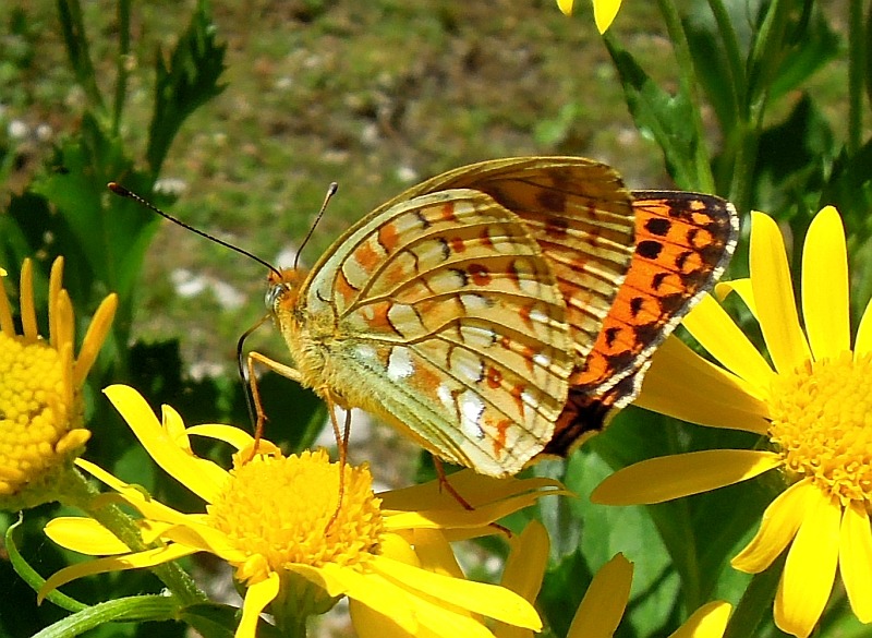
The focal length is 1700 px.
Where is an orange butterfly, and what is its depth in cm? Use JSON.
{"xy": [501, 304], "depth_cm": 13.1}
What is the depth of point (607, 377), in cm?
12.6
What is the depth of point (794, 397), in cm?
13.9
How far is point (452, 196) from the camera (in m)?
0.124
